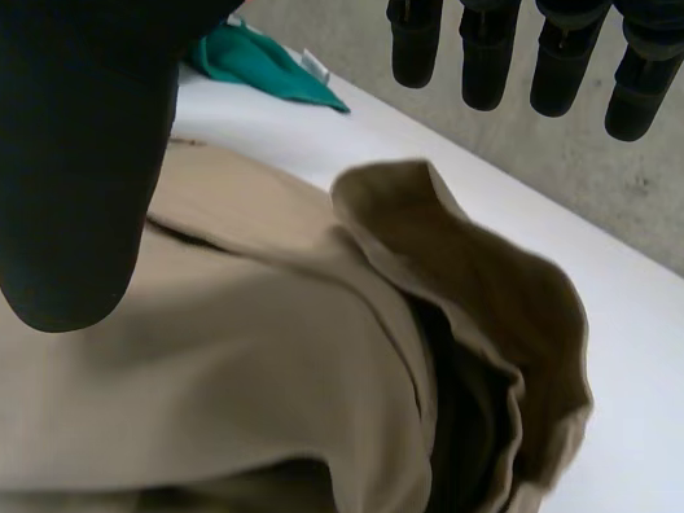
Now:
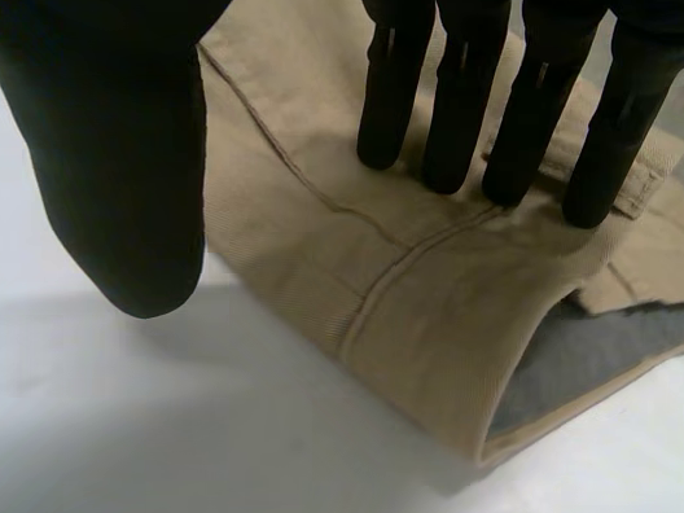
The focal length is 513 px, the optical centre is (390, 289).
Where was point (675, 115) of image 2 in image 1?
[524, 133]
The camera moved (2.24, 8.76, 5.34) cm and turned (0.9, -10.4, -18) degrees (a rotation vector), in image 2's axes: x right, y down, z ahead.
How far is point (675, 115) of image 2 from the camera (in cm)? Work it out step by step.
Match in image 1: (524, 133)
Lens distortion: small
With the camera's turn undone = (524, 133) rotated by (-0.9, 10.4, 18) degrees = (672, 198)
Disparity in y = 198 - 115 = 83 px
Pixels from centre = 198 - 289 = -91 px
Depth = (focal length * move down - pixels from centre * move ahead) / disparity = (513 * 8.76 - (-91) * 5.34) / 83 = (4493.88 - (-485.94)) / 83 = 4979.82 / 83 = 60.0 cm
